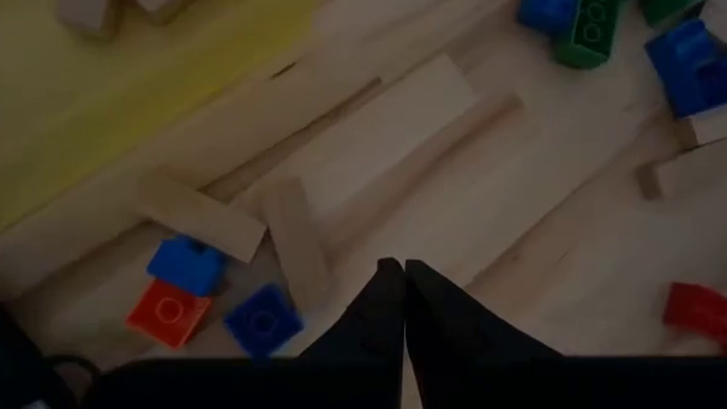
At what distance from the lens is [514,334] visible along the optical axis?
0.064 metres

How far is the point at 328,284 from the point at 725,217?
1.029ft

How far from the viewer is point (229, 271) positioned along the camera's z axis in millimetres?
233

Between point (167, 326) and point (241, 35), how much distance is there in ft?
0.589

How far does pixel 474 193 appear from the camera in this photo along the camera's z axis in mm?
265

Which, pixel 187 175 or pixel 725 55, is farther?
pixel 725 55

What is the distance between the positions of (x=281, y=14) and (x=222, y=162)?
4.08 inches

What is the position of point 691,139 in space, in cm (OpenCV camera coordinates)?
(24.6, -4.9, 28.5)

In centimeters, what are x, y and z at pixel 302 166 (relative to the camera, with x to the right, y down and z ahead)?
(-3.8, -2.4, 24.8)

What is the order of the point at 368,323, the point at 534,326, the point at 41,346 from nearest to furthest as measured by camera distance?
the point at 368,323 < the point at 41,346 < the point at 534,326

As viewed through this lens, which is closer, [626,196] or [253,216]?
[253,216]

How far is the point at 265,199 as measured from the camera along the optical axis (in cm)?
23.0

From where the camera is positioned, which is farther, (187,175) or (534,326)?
(534,326)

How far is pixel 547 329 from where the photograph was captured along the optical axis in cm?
26.5

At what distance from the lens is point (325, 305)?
242 mm

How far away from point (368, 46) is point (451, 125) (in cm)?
7.7

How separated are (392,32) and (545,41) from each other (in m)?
0.116

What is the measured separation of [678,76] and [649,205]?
3.87 inches

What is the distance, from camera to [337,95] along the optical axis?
256 mm

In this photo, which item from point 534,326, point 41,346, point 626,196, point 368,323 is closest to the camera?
point 368,323

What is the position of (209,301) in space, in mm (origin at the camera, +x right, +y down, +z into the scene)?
(-84, 53, 211)

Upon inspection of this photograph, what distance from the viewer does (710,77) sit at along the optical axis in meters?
0.280

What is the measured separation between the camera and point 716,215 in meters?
0.296
